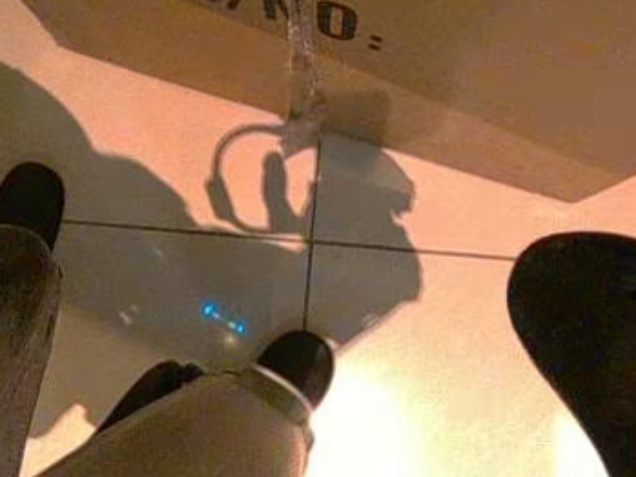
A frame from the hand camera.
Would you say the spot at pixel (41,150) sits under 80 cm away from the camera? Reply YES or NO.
YES

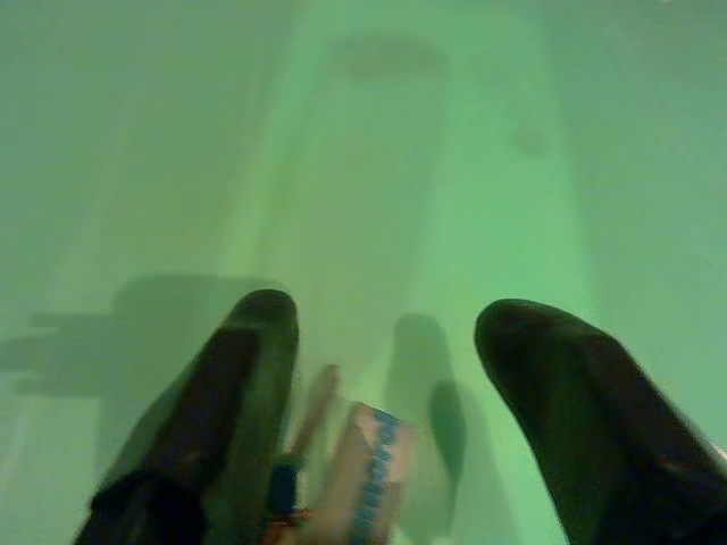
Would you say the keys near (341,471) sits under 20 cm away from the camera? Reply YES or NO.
YES

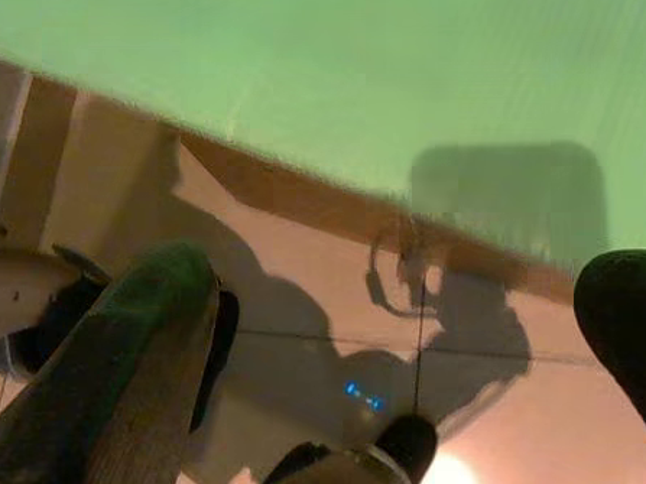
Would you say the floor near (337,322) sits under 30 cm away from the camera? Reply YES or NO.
NO

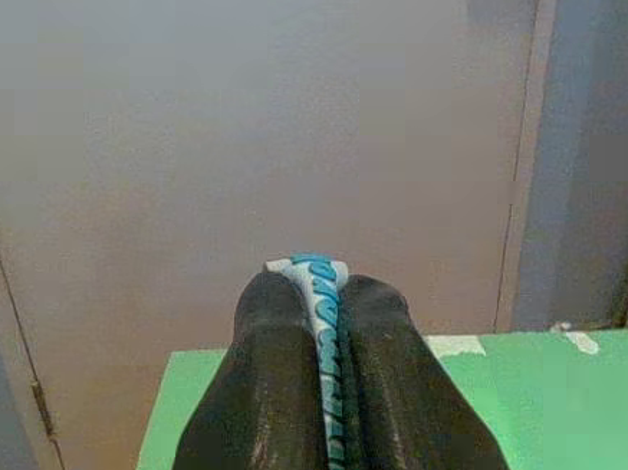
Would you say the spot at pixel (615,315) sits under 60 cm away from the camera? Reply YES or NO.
NO

